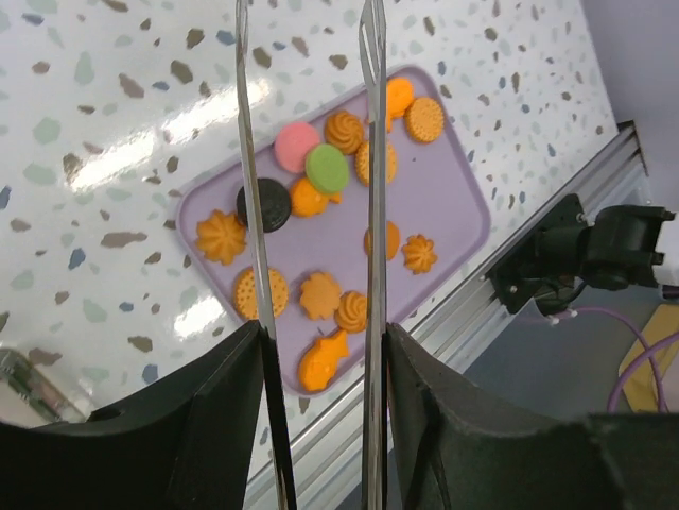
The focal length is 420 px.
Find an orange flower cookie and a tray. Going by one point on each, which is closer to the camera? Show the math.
Orange flower cookie: pixel (220, 241), depth ≈ 33.4 cm
Tray: pixel (435, 201), depth ≈ 45.8 cm
Compare the depths: 33.4 < 45.8
Closer to the camera: orange flower cookie
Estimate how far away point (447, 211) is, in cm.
46.7
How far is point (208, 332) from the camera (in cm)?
34.5
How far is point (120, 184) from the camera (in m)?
0.308
